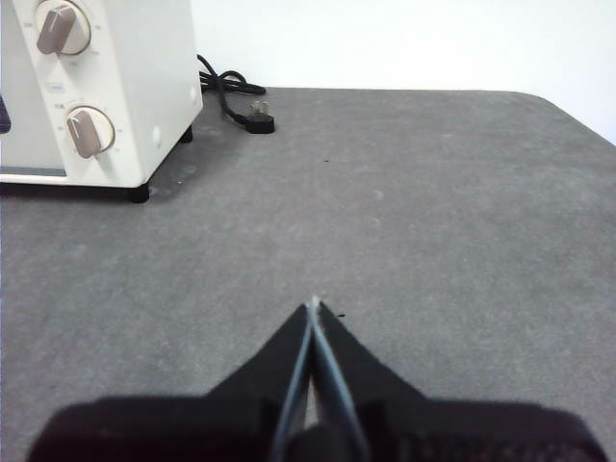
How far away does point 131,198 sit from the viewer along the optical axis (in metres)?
0.401

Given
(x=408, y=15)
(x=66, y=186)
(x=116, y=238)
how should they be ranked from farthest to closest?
(x=408, y=15) > (x=66, y=186) > (x=116, y=238)

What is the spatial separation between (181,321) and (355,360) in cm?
21.6

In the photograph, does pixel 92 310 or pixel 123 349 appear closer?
pixel 123 349

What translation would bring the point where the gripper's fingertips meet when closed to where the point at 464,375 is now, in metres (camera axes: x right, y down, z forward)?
(0.088, 0.060, 0.123)

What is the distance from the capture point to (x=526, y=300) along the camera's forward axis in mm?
312

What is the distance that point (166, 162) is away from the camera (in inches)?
18.81

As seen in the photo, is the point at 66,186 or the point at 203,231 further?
the point at 66,186

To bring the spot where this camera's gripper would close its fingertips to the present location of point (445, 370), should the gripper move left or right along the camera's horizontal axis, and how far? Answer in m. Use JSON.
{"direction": "right", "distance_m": 0.077}

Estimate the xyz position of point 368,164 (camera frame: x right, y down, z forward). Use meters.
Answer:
(0.060, -0.075, 0.492)

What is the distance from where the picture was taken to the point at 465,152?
52.7 cm

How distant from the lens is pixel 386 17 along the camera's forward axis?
67.5 cm

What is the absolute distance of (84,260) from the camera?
1.087ft

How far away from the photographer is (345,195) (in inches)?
16.95

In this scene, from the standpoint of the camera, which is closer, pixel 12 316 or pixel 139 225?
pixel 12 316

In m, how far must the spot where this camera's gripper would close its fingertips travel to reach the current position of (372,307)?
0.174

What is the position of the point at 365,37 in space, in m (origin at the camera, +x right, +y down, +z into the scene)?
(0.078, -0.306, 0.691)

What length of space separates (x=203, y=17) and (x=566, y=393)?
2.198 ft

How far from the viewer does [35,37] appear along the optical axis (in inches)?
11.86

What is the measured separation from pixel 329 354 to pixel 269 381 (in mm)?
17

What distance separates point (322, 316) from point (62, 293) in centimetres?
25.6

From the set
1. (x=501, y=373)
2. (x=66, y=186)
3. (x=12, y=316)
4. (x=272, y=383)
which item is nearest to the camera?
(x=272, y=383)

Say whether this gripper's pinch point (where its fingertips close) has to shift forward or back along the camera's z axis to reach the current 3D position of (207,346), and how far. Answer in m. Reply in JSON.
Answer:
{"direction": "forward", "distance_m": 0.134}

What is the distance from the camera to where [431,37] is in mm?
694

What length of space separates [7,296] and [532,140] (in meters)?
0.584

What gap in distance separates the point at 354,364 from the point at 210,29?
698 millimetres

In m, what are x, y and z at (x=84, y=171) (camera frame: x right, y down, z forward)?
(-0.192, -0.048, 0.362)
